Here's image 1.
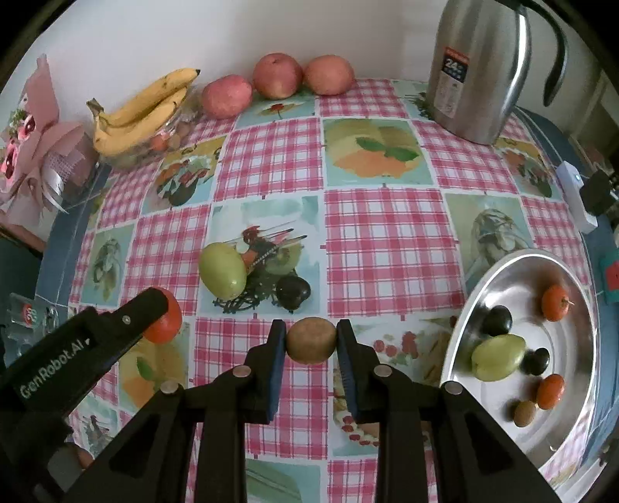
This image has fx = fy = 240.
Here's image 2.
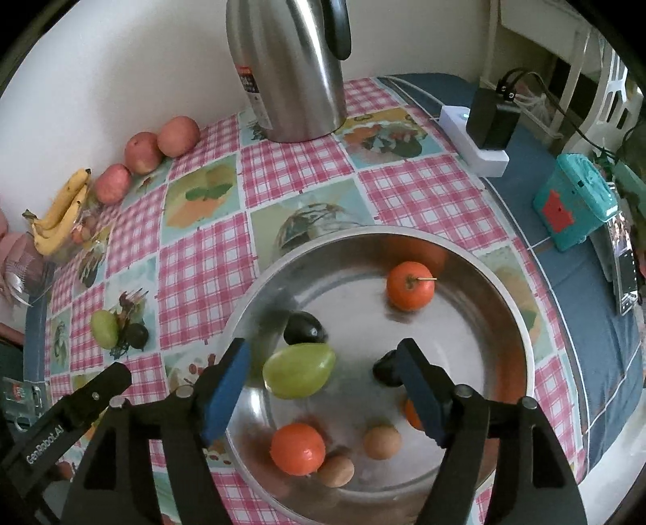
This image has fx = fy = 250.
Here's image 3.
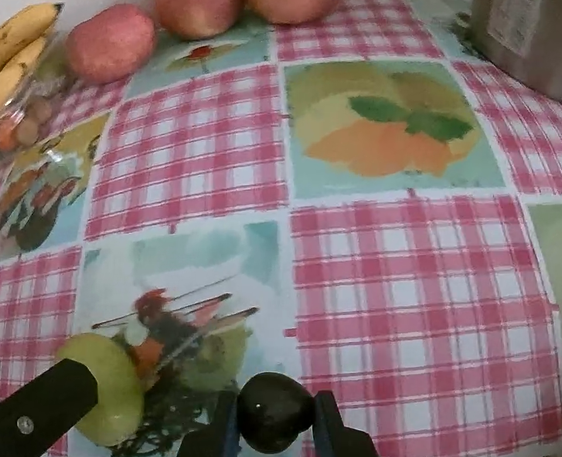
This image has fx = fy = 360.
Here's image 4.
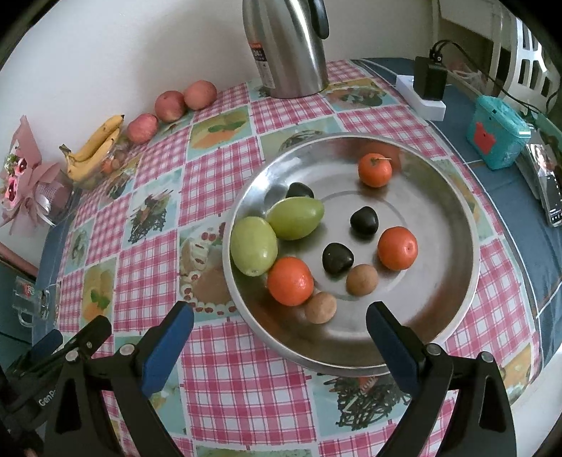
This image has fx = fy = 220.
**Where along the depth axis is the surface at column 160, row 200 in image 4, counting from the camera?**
Depth: 11 inches.

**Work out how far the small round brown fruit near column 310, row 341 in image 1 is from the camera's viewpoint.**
The depth is 4 inches.

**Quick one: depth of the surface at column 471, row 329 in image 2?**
Close to 7 inches.

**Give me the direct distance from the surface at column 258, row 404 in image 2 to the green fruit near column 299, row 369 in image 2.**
The distance is about 2 inches.

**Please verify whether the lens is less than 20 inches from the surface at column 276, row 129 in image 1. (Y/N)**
Y

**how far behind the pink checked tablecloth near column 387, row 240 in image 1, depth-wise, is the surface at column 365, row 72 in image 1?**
I'd say 3 inches.

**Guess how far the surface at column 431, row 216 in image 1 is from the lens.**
Roughly 8 inches.

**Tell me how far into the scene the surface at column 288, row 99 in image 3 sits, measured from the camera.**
It's about 8 inches away.

